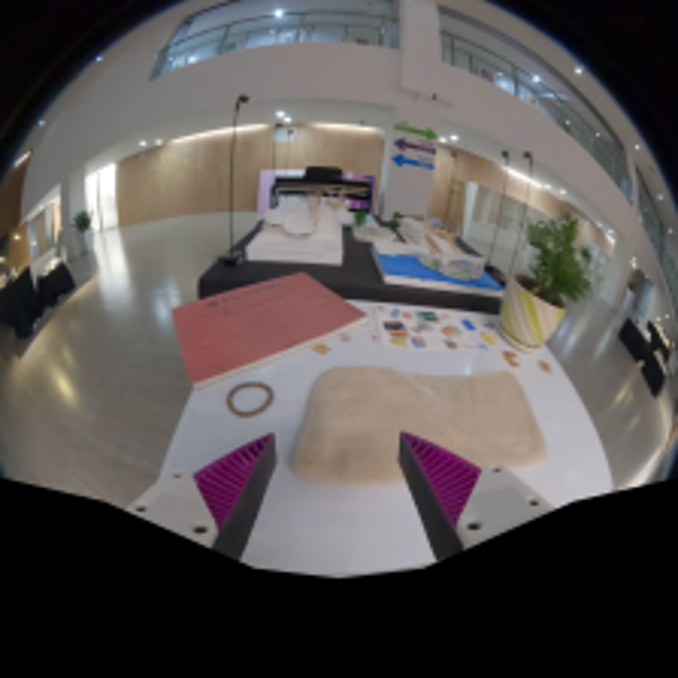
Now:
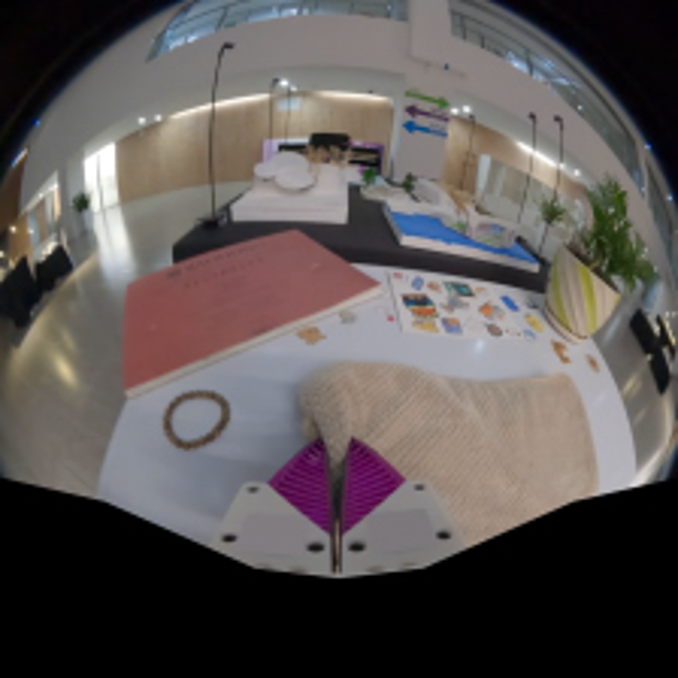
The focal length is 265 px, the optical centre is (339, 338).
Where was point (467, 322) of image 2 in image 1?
[430, 339]
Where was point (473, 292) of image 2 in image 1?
[438, 317]
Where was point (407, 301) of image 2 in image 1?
[386, 326]
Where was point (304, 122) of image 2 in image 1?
[298, 154]
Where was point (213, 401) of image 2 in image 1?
[261, 388]
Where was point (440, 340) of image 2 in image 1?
[409, 352]
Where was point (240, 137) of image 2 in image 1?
[237, 167]
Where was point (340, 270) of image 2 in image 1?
[338, 305]
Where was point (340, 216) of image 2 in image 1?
[336, 258]
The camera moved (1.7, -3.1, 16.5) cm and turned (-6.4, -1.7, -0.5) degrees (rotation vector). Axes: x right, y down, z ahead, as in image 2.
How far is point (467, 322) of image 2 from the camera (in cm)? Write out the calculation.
Same point in image 1: (430, 339)
Lens distortion: too large to triangulate
Depth ~ 37.0 cm
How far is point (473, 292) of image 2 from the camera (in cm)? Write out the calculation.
Same point in image 1: (438, 317)
Lens distortion: too large to triangulate
Depth ~ 43.6 cm
